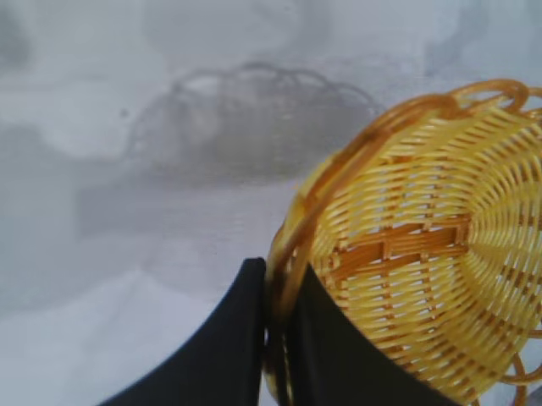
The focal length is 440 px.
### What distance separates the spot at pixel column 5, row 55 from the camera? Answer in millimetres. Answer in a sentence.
The picture puts the spot at pixel column 5, row 55 at a depth of 180 millimetres.

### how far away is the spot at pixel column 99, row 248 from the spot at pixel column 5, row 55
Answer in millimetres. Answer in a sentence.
The direct distance between the spot at pixel column 5, row 55 and the spot at pixel column 99, row 248 works out to 92 millimetres.

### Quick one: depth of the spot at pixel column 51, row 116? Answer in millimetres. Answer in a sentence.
The picture puts the spot at pixel column 51, row 116 at a depth of 191 millimetres.

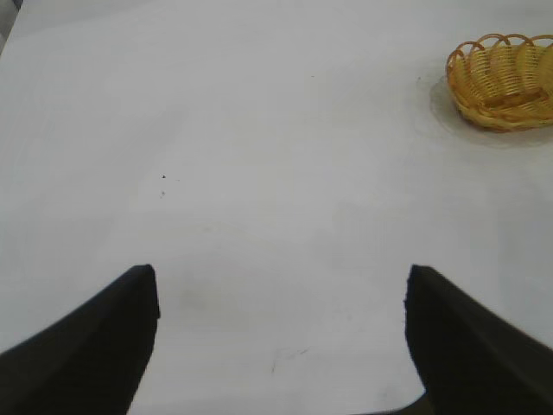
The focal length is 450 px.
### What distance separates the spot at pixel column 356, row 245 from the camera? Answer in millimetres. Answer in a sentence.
The picture puts the spot at pixel column 356, row 245 at a depth of 393 millimetres.

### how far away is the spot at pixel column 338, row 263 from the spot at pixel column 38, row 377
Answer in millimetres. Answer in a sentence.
The direct distance between the spot at pixel column 38, row 377 and the spot at pixel column 338, row 263 works out to 330 millimetres.

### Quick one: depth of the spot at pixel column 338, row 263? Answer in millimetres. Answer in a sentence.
The picture puts the spot at pixel column 338, row 263 at a depth of 385 millimetres.

